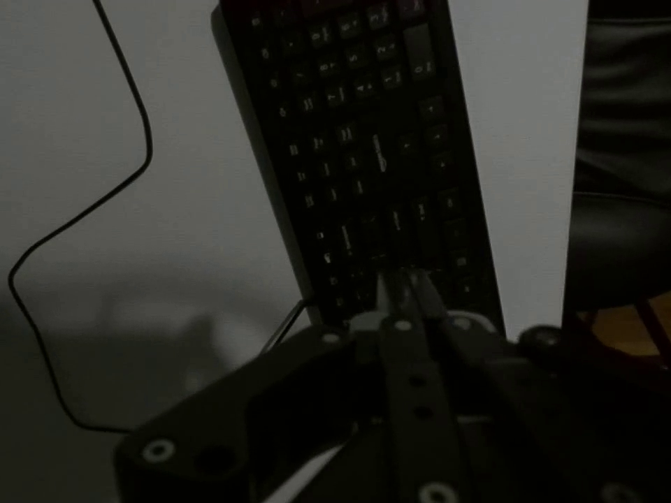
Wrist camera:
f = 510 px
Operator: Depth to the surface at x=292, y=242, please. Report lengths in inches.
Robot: roughly 15.8 inches
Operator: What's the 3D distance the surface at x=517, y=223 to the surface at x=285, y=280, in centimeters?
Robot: roughly 18.3 centimeters
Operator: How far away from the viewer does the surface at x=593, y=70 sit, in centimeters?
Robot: roughly 63.7 centimeters
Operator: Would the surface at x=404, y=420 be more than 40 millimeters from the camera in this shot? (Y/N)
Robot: Y
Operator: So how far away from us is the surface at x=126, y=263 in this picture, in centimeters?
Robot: roughly 41.4 centimeters
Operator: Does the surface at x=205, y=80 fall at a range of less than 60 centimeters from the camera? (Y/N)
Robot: Y
